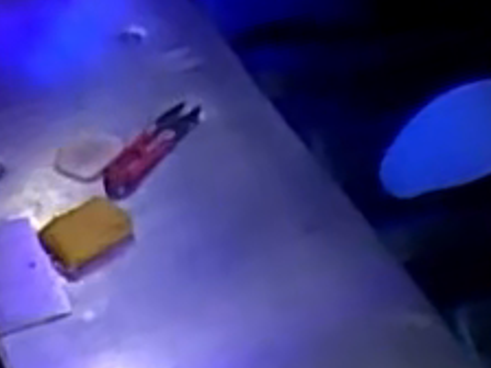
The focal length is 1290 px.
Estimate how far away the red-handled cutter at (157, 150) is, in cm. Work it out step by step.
Edges: (193, 103), (107, 197)
Actual span parallel to the image plane: about 8.3 cm
Span in the image = sqrt((193 - 107)^2 + (197 - 103)^2) = 127 px
Depth = focal length * actual span / span in the image = 1290 * 8.3 / 127 = 84.3 cm
